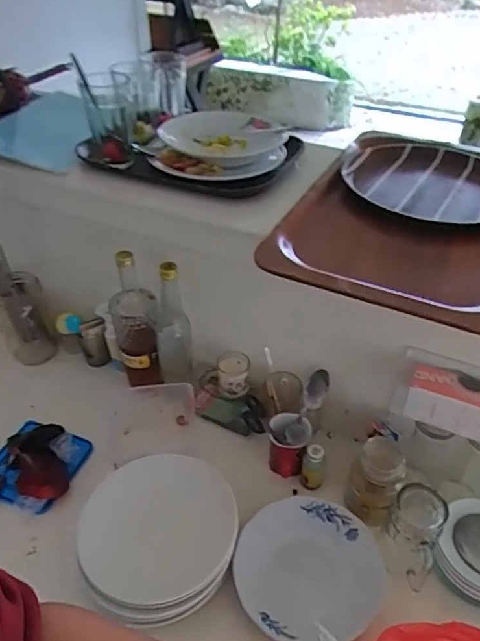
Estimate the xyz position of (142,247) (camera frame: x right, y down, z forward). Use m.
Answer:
(-0.150, -0.113, 0.784)

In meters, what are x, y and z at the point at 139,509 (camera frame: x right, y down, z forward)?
(-0.137, 0.258, 0.687)

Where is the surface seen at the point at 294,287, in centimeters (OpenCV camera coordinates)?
(8.7, -5.2, 78.9)

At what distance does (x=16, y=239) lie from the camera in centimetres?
93.7

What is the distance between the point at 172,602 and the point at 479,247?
23.25 inches

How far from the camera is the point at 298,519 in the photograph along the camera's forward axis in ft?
2.405

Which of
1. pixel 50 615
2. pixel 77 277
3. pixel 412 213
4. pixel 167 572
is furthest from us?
pixel 77 277

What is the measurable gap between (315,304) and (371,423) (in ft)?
0.702

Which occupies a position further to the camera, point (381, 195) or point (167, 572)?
point (381, 195)

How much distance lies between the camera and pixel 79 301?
932 mm

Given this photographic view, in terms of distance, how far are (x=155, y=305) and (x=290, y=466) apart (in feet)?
1.142

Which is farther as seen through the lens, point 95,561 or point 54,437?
point 54,437

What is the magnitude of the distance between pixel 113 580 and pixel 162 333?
398 mm

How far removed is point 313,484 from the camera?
0.775 metres

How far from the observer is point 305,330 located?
814mm

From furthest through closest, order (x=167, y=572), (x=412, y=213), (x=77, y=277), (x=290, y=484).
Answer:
1. (x=77, y=277)
2. (x=290, y=484)
3. (x=412, y=213)
4. (x=167, y=572)

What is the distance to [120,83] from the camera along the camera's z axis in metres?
0.775

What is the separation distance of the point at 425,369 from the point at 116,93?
60.6 cm

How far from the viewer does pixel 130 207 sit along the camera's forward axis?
2.510 feet

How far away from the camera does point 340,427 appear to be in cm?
87.3

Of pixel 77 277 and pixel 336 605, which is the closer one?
pixel 336 605

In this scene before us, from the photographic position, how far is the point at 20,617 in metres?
0.333

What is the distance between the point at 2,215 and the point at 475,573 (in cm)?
94.2
